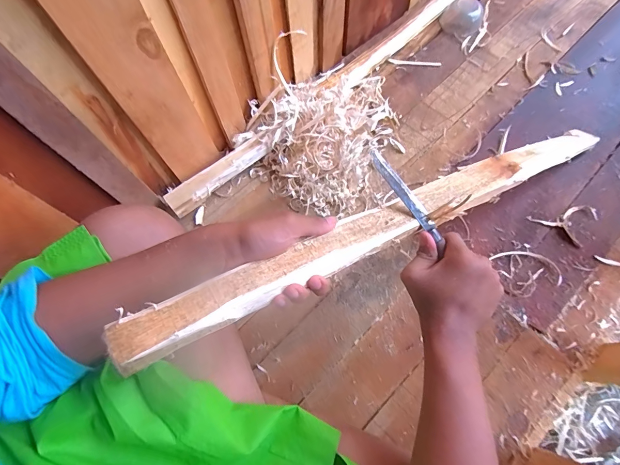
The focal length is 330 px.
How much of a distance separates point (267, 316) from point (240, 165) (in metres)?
0.273

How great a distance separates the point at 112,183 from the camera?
50.9cm

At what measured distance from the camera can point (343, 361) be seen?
532mm

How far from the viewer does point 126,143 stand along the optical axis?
503mm

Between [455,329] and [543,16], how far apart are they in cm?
83.0

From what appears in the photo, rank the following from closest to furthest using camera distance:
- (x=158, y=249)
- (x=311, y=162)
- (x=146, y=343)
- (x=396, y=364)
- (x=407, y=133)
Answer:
1. (x=146, y=343)
2. (x=158, y=249)
3. (x=396, y=364)
4. (x=311, y=162)
5. (x=407, y=133)

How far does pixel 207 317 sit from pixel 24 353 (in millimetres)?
166

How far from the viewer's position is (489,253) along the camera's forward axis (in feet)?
1.886

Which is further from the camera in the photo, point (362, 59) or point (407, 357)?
point (362, 59)

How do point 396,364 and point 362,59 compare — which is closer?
point 396,364

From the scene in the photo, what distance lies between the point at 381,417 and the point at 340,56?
27.90 inches

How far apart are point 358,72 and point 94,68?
1.604ft

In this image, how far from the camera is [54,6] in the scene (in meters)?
0.330

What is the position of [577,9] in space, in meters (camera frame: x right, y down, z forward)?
(0.623, -0.520, 0.780)

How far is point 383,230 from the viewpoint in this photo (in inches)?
14.51

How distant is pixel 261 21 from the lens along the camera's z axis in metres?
0.509

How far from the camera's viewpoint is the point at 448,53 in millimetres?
747

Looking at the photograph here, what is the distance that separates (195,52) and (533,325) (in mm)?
670

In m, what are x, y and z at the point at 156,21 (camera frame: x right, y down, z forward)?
(-0.191, -0.263, 0.417)

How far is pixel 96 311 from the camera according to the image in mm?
311

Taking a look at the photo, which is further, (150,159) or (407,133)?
(407,133)

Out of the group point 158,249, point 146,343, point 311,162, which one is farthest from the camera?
point 311,162

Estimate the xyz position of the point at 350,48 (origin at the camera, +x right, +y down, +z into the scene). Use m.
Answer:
(0.090, -0.409, 0.743)
